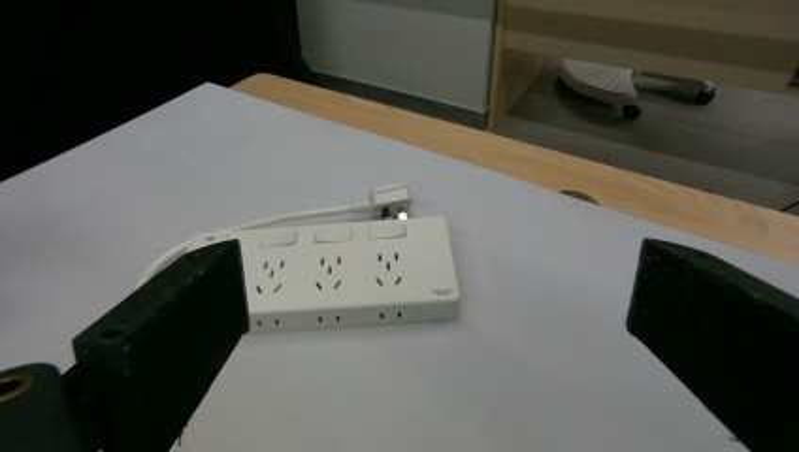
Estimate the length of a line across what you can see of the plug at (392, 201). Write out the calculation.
True span ≈ 3.4 cm
Edges: (370, 201), (409, 201)
Apparent span = 409 - 370 = 39 px
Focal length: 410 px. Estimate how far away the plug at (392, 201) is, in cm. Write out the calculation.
Depth = focal length * true span / apparent span = 410 * 3.4 / 39 = 35.7 cm
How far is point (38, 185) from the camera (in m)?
0.452
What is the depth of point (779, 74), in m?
1.048
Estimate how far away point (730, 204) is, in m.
0.393
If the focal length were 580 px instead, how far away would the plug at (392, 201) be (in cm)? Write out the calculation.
Depth = focal length * true span / apparent span = 580 * 3.4 / 39 = 50.6 cm
